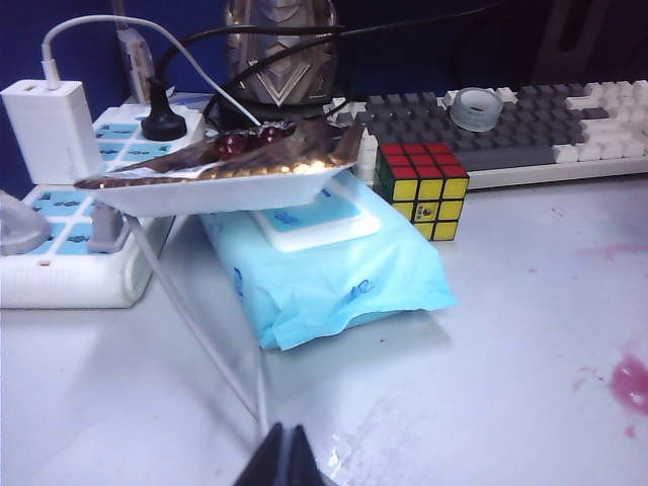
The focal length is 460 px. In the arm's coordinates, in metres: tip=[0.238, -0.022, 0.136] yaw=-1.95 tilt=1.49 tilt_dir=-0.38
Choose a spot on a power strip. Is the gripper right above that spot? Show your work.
Power strip: at (59, 275)
Where the gripper would land: below the picture
Gap right in the picture ≈ -0.152 m
Gap up in the picture ≈ 0.156 m
Picture right, in the arm's axes = (cos(yaw), sin(yaw)) = (cos(-1.95), sin(-1.95)) = (-0.370, -0.929)
Picture up, in the arm's axes = (-sin(yaw), cos(yaw)) = (0.929, -0.370)
Move = gap right · picture right + gap up · picture up = -0.152 · (-0.370, -0.929) + 0.156 · (0.929, -0.370) = (0.201, 0.083) m
New position = tip + move = (0.238, -0.022) + (0.201, 0.083) = (0.439, 0.061) m
Length of the move = √(0.201² + 0.083²) = 0.217 m
Lined up (within 0.02 m)? 0.217 ≥ 0.02, so no
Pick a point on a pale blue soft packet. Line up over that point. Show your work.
Pale blue soft packet: at (302, 296)
Where the gripper would land: below the picture
Gap right in the picture ≈ -0.007 m
Gap up in the picture ≈ 0.124 m
Picture right, in the arm's axes = (cos(yaw), sin(yaw)) = (cos(-1.95), sin(-1.95)) = (-0.370, -0.929)
Picture up, in the arm's axes = (-sin(yaw), cos(yaw)) = (0.929, -0.370)
Move = gap right · picture right + gap up · picture up = -0.007 · (-0.370, -0.929) + 0.124 · (0.929, -0.370) = (0.118, -0.039) m
New position = tip + move = (0.238, -0.022) + (0.118, -0.039) = (0.356, -0.061) m
Length of the move = √(0.118² + (-0.039)²) = 0.124 m
Lined up to begin with (within 0.02 m)? 0.124 ≥ 0.02, so no
